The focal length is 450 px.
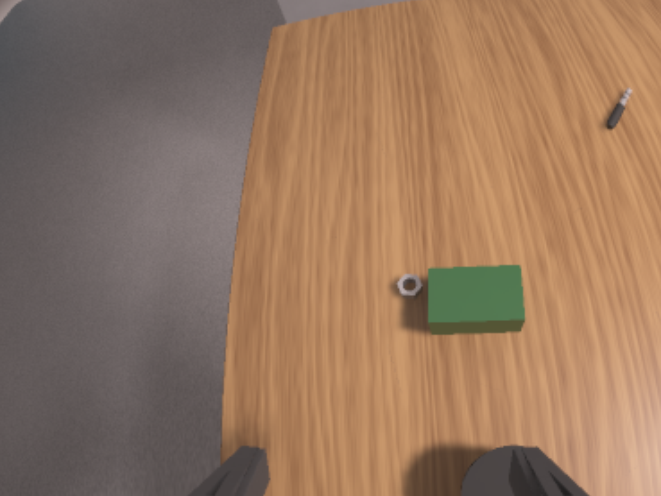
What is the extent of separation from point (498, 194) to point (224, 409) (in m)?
0.27

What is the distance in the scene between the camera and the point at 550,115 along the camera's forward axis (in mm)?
365

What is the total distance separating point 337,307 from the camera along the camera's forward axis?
335 millimetres

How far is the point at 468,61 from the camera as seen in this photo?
0.42m

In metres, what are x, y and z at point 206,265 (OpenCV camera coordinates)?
(-0.364, 0.050, 1.294)

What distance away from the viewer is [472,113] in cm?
38.8

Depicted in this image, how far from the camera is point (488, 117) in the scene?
38.1 centimetres

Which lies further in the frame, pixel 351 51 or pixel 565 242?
pixel 351 51

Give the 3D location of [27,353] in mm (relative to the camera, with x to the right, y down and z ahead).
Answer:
(-1112, 363, 1361)

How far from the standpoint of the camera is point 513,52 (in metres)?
0.41

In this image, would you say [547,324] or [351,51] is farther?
[351,51]

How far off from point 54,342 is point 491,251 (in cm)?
151.9

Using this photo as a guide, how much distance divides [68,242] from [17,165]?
0.90m

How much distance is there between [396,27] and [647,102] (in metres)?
0.29

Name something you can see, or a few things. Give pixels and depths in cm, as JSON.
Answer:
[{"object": "plug", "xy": [618, 110], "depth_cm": 33.8}, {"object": "block", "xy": [475, 299], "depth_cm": 27.9}, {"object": "nut", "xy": [409, 280], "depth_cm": 32.4}]

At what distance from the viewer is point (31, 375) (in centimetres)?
131.3

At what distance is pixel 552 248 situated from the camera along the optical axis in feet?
1.01
